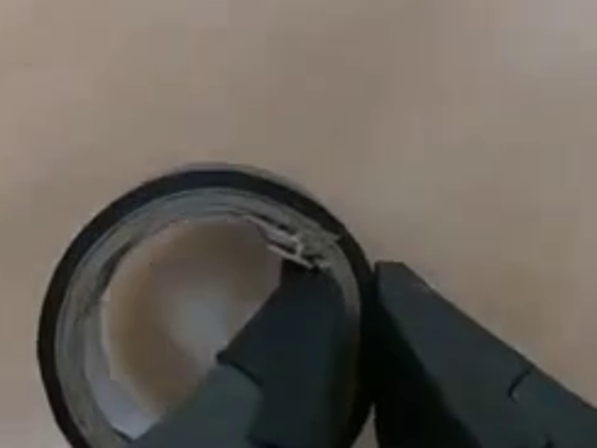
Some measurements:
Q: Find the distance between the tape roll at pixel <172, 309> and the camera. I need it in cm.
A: 12.4
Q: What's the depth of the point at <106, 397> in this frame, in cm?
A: 12.2
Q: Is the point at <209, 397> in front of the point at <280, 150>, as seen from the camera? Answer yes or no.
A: yes
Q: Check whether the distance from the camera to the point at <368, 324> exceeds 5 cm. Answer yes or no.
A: yes
